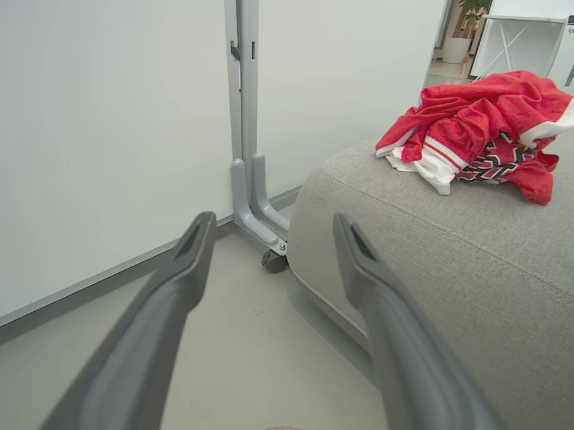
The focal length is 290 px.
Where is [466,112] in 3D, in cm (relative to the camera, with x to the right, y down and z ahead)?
(22.5, -12.9, 37.5)

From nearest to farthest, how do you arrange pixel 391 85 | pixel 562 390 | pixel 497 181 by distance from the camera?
pixel 562 390
pixel 497 181
pixel 391 85

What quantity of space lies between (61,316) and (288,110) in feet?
2.352

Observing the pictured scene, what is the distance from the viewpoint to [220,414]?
466mm

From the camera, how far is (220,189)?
73.2 centimetres

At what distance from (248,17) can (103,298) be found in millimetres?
687

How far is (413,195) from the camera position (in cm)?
41.0

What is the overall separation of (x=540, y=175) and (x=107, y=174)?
2.164 ft

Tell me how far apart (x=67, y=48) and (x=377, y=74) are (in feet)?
2.988

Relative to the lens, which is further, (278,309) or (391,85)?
(391,85)

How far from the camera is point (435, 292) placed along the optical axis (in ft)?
1.195

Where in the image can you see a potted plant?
(466, 12)

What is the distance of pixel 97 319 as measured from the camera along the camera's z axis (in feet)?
1.897

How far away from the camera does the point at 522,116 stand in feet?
1.104

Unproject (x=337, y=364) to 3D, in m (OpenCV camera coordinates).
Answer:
(0.094, 0.277, 0.554)

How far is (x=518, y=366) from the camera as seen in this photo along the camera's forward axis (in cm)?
31.8

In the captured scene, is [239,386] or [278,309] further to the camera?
[278,309]

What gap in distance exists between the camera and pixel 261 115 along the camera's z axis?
726mm

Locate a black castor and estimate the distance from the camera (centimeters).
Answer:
(272, 261), 71.5 centimeters

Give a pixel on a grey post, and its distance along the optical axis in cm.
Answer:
(242,119), 69.9 cm
